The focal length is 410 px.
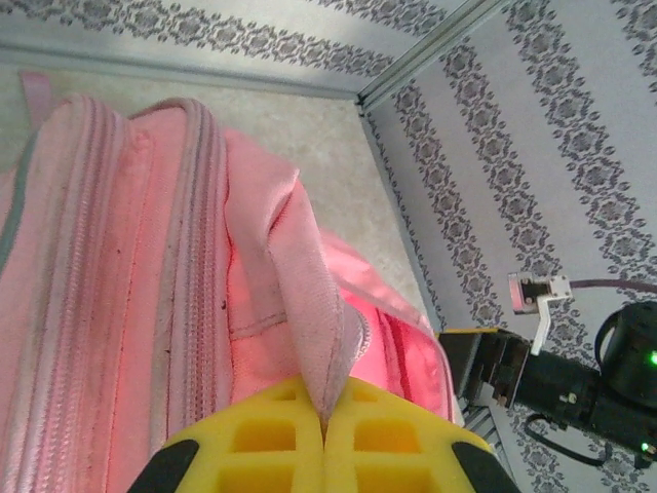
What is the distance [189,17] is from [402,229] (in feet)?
1.81

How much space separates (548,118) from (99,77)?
2.294ft

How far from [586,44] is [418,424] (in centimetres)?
76.2

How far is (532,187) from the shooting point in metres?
0.71

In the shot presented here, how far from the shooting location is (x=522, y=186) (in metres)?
0.73

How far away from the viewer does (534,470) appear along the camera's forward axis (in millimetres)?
793

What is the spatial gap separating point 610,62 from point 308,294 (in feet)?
2.41

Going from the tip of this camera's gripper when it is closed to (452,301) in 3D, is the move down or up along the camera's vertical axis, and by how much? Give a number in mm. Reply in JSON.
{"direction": "down", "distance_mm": 77}

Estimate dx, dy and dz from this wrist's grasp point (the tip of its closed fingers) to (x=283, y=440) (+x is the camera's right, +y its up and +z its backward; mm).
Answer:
(-8, 0, 21)

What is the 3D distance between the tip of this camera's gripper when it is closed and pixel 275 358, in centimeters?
2.0

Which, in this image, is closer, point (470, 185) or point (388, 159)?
point (470, 185)

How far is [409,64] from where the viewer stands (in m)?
0.83

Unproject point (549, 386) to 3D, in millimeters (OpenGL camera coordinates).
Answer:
(201, -121, -353)

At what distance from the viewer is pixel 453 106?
31.47 inches

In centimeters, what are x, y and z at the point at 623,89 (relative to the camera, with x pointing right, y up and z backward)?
(45.0, 23.8, -59.5)

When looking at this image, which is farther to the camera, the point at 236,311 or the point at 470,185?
the point at 470,185

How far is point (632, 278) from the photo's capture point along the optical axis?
2.048ft

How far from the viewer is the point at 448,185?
837 millimetres

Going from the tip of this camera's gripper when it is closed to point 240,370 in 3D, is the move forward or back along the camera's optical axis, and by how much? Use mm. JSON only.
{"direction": "forward", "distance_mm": 22}

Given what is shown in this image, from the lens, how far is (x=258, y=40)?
0.64 meters

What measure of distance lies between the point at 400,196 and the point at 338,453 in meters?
0.90

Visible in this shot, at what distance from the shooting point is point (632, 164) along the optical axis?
601 mm

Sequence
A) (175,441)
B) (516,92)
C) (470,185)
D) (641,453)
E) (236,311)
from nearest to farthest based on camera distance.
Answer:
(175,441)
(236,311)
(641,453)
(516,92)
(470,185)

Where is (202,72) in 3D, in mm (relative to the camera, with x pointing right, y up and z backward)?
(-193, 288, -652)

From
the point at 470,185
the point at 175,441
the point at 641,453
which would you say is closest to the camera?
the point at 175,441

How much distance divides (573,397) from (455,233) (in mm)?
527

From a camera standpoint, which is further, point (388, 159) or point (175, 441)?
point (388, 159)
